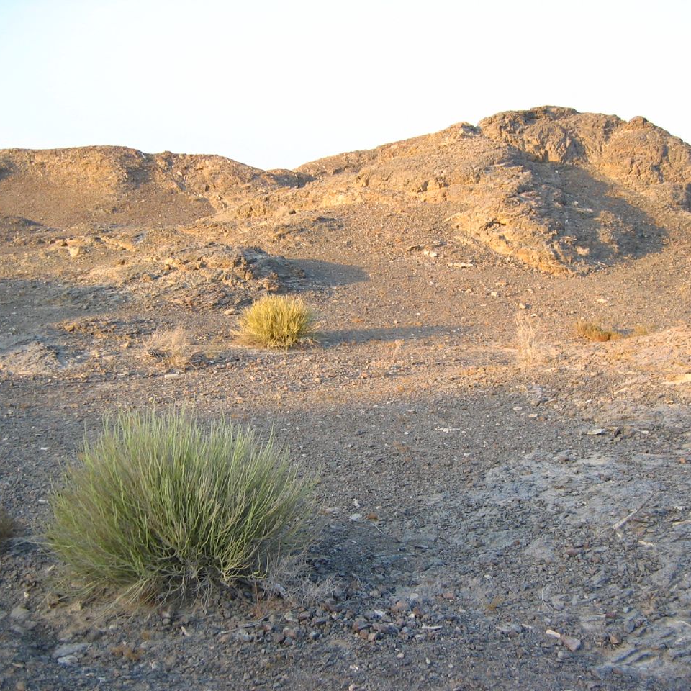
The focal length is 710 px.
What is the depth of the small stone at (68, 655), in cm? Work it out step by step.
Edge pixels: (53, 652), (86, 650)
True size ≈ 15.3 cm
Size in pixels = √((86 − 53)² + (652 − 650)²) = 33 px
Distance from the camera = focal length × true size ÷ size in pixels = 710 × 15.3 ÷ 33 = 329.2 cm
